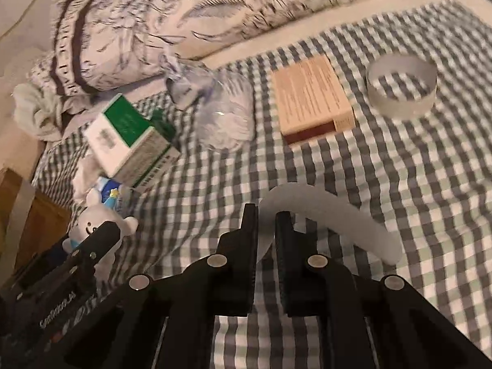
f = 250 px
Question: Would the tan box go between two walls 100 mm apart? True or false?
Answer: true

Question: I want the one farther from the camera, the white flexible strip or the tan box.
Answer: the tan box

